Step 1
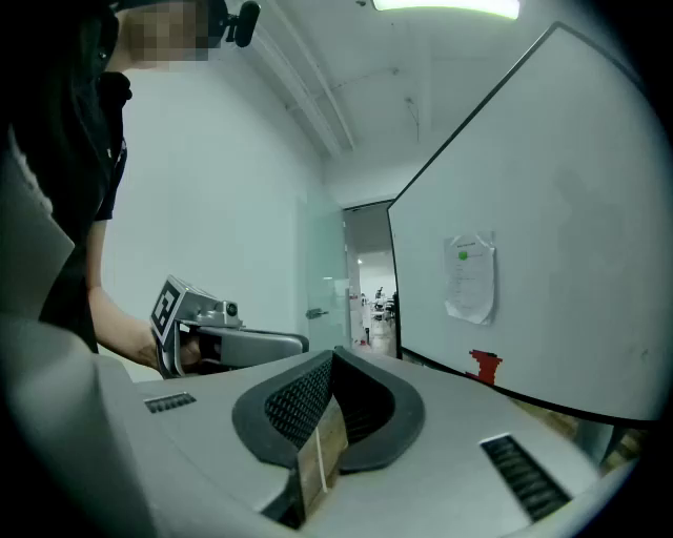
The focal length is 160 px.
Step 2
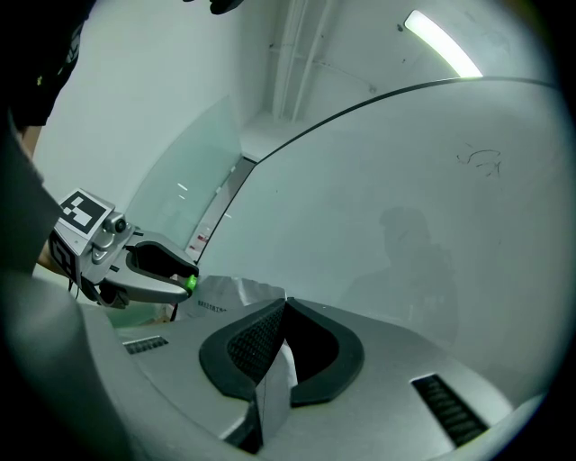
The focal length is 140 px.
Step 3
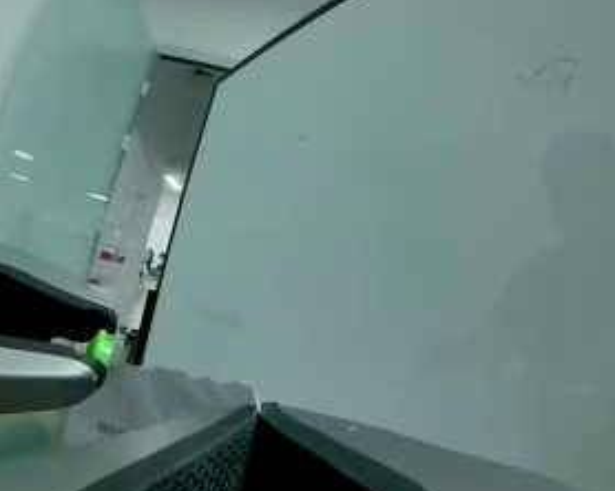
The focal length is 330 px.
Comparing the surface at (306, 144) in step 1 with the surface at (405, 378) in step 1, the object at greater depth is the surface at (306, 144) in step 1.
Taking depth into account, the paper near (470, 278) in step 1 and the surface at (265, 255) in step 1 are 121.4 cm apart.
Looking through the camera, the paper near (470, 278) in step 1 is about 43.3 cm away.
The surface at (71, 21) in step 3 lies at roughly 97.1 cm from the camera.
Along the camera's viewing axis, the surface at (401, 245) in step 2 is 8.3 cm out.
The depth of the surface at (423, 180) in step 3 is 30.6 cm.
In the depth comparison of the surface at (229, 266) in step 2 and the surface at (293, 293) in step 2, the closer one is the surface at (293, 293) in step 2.
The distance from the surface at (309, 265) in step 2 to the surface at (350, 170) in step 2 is 13.3 cm.
